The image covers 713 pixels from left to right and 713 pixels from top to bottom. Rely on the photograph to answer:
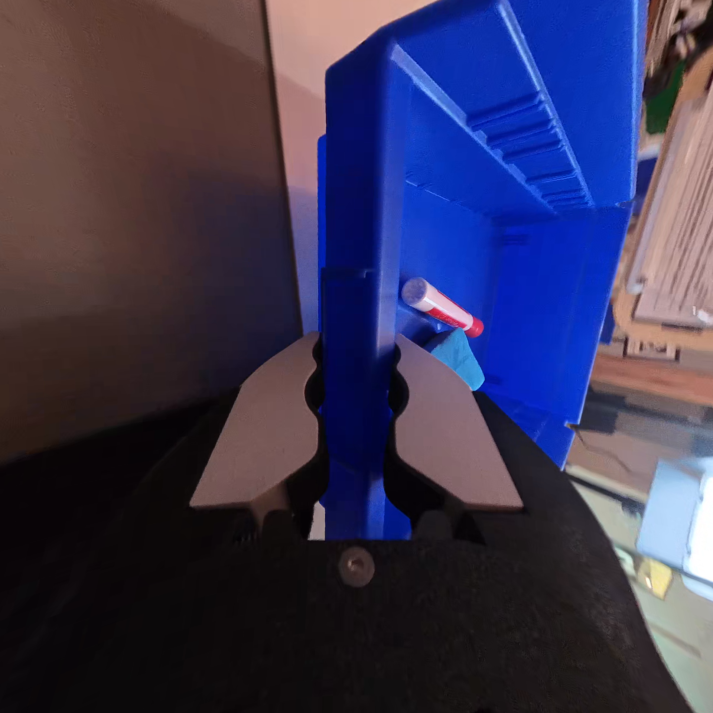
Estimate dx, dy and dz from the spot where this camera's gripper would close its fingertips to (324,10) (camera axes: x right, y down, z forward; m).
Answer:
(-0.017, -0.178, 0.016)

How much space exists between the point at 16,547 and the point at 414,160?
0.733 ft

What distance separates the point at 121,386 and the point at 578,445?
4841mm

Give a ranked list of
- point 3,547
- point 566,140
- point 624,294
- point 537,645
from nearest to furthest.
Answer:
point 537,645 < point 3,547 < point 566,140 < point 624,294

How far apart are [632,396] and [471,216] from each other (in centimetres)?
289.3

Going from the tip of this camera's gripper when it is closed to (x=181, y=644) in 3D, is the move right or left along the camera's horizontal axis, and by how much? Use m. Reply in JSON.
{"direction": "left", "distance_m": 0.024}

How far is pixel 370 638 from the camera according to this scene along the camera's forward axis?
0.042m

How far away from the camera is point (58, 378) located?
0.118m

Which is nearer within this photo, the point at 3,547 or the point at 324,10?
the point at 3,547

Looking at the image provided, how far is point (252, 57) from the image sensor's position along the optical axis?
141 millimetres

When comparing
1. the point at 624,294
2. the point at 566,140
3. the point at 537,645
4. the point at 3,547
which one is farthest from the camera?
the point at 624,294

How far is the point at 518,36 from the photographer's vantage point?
0.082 metres

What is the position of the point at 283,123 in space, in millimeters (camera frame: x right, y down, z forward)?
(-39, -124, 159)

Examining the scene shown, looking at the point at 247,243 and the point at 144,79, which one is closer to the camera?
the point at 144,79

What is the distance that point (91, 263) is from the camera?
0.117 metres

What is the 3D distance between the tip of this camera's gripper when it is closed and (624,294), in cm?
45.3

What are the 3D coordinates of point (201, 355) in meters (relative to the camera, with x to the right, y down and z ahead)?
(-0.081, 0.000, 0.156)

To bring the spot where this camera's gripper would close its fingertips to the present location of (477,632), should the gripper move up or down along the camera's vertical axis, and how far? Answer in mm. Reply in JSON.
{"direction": "down", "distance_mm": 47}

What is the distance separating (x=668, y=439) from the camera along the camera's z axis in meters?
2.377

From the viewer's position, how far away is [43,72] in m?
0.098

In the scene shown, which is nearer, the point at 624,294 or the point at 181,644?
the point at 181,644

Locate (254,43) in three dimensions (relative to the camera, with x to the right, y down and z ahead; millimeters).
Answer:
(-48, -147, 140)

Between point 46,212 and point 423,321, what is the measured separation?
19.2 centimetres

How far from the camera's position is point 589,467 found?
4016 millimetres

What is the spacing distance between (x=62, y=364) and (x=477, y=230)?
0.278 meters

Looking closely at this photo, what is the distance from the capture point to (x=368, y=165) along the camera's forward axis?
0.090 m

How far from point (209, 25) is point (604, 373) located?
2872mm
